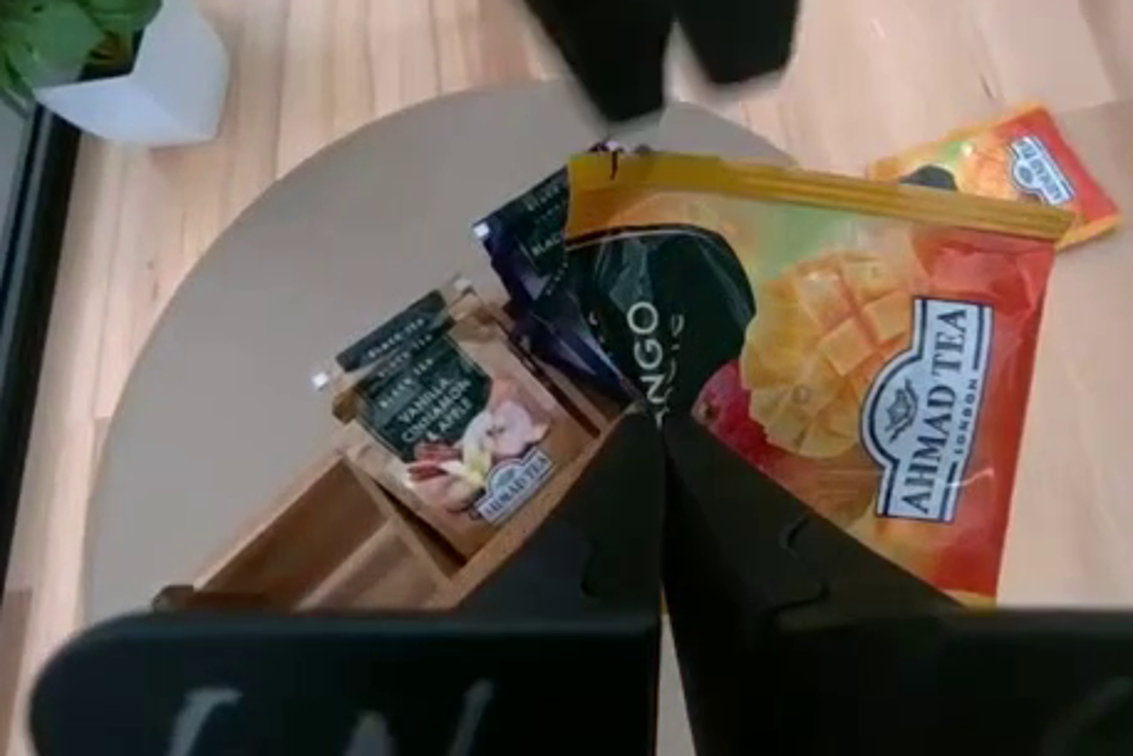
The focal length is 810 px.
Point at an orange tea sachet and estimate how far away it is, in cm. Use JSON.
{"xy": [814, 306], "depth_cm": 11.2}
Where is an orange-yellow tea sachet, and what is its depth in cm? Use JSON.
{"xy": [1007, 159], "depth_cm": 32.4}
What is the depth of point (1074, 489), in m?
0.281
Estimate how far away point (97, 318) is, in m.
0.413
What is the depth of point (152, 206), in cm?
43.1
